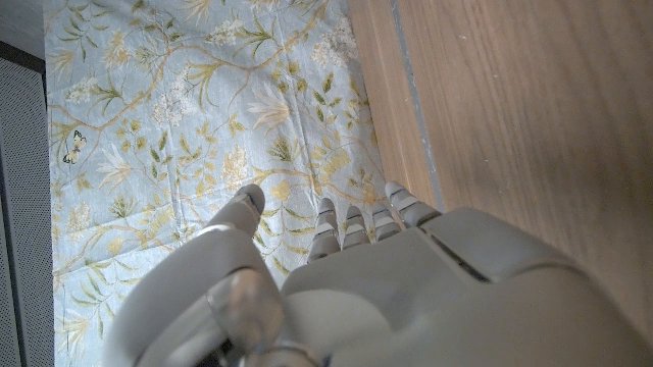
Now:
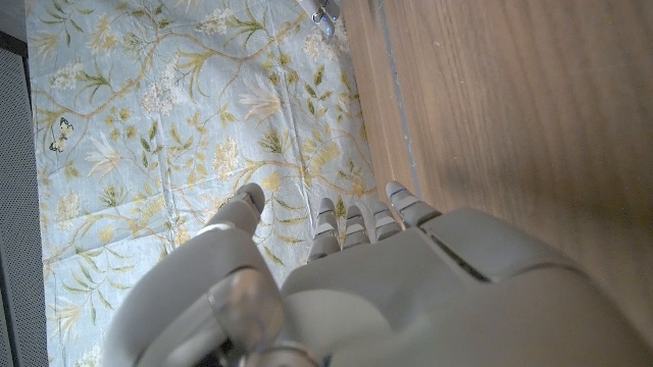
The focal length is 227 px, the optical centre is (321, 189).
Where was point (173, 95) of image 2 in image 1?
[183, 105]
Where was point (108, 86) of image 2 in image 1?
[120, 98]
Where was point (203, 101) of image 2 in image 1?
[212, 111]
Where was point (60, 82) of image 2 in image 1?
[75, 96]
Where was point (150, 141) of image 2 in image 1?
[160, 151]
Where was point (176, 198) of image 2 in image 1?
[184, 208]
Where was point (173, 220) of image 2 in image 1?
[182, 231]
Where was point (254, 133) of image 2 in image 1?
[263, 141]
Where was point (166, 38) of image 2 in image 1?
[177, 50]
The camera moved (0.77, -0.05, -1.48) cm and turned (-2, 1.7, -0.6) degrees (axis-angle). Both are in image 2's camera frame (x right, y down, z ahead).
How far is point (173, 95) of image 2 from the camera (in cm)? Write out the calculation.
In image 1: (183, 105)
Lens distortion: small, but non-square pixels can throw off triangulation
Depth by eye: about 56.6 cm
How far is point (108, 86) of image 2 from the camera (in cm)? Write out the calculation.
In image 1: (120, 98)
Lens distortion: small, but non-square pixels can throw off triangulation
Depth by eye: about 59.6 cm
